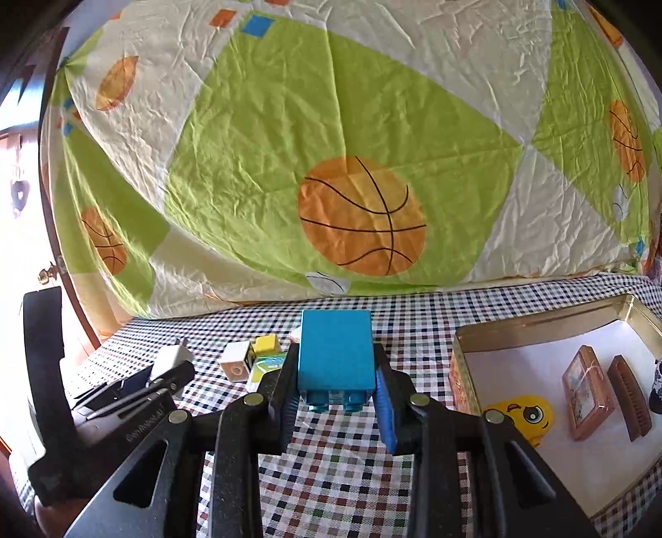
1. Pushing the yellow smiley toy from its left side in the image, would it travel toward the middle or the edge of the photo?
the edge
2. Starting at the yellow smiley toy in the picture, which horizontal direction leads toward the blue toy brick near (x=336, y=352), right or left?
left
